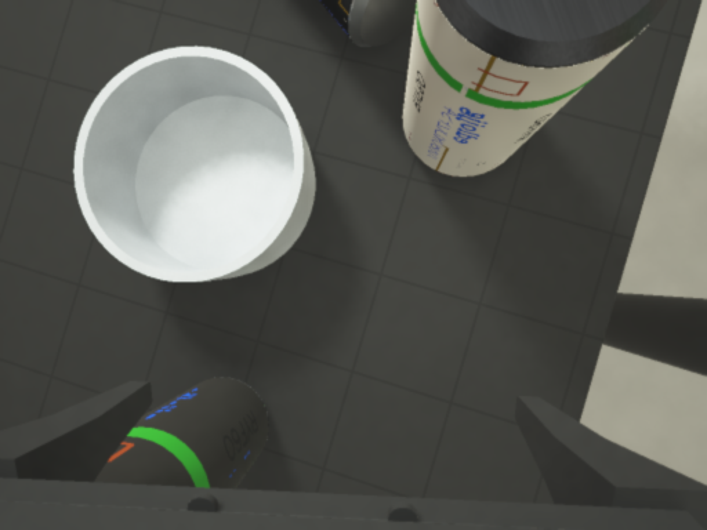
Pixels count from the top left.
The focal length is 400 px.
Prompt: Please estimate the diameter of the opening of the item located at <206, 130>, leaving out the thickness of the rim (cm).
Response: About 10 centimetres.

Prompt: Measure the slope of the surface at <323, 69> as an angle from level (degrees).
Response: About 0 deg.

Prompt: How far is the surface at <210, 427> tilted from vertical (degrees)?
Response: About 0 deg.

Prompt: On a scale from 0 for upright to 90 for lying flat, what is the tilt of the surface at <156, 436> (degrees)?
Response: About 0 deg.

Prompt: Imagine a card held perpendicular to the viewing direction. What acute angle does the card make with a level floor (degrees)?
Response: About 5 deg.

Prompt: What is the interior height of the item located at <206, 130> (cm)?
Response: About 4 centimetres.

